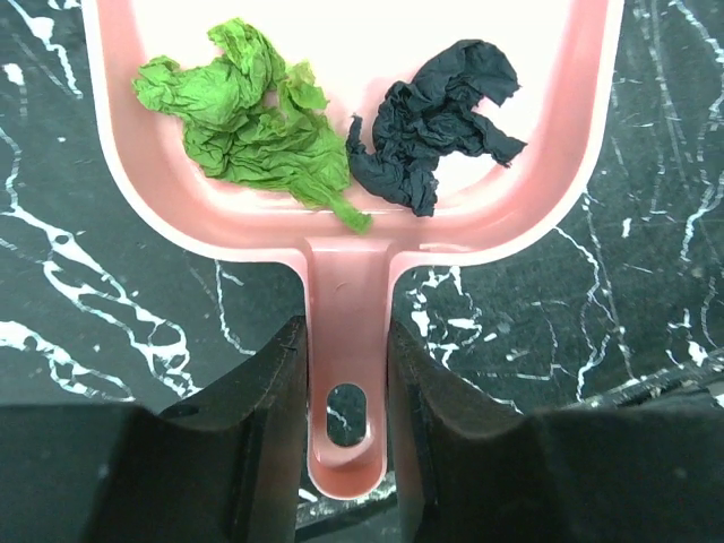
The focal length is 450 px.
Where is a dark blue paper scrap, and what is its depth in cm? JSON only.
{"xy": [431, 119], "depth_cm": 13.6}
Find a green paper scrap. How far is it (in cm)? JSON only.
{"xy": [249, 119], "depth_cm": 14.2}
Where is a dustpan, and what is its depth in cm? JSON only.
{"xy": [372, 45], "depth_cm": 14.1}
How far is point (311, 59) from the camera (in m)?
0.142
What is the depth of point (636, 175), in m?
0.184
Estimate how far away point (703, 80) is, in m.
0.168
